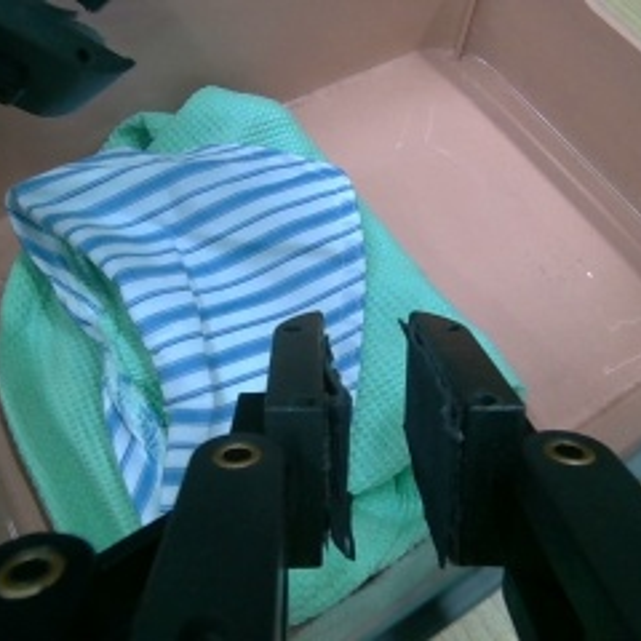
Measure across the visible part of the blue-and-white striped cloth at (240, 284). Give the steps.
Real span ≈ 8.6 cm
Edges: (102, 344), (360, 232)
Span in pixels = √((360 − 102)² + (344 − 232)²) = 281 px
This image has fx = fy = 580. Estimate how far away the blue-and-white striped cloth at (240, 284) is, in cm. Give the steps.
Distance = focal length × real span / span in pixels = 580 × 8.6 / 281 = 17.8 cm
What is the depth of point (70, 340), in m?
0.19
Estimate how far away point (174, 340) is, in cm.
16.4
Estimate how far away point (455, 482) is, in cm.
7.6
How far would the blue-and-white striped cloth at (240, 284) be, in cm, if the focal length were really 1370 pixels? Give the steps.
Distance = focal length × real span / span in pixels = 1370 × 8.6 / 281 = 41.9 cm
